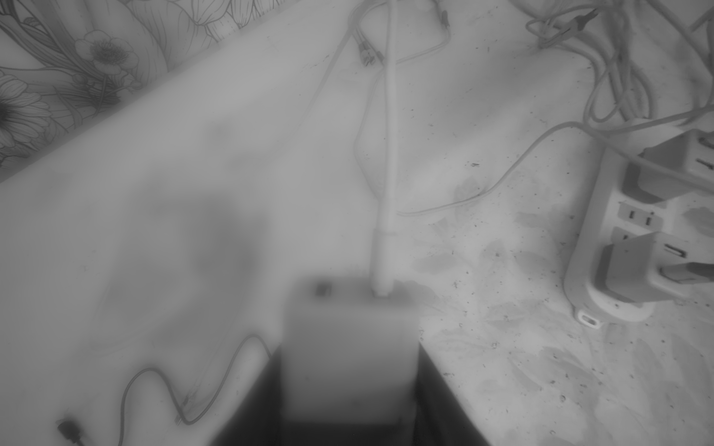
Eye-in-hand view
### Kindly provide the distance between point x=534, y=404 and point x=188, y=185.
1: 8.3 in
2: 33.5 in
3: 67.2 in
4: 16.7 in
4

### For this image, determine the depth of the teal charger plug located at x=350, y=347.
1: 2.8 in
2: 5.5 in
1

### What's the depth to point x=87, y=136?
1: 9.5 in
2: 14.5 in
2

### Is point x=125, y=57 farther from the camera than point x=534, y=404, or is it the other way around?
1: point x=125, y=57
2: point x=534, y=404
1

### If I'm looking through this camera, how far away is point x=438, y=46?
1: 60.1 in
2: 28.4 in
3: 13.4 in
3

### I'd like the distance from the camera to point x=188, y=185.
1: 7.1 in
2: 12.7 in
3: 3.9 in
2

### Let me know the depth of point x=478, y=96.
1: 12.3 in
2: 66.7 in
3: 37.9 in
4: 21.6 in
1

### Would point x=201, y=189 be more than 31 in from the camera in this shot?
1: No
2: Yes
1

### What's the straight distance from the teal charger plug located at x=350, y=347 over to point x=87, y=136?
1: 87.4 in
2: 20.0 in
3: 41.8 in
2

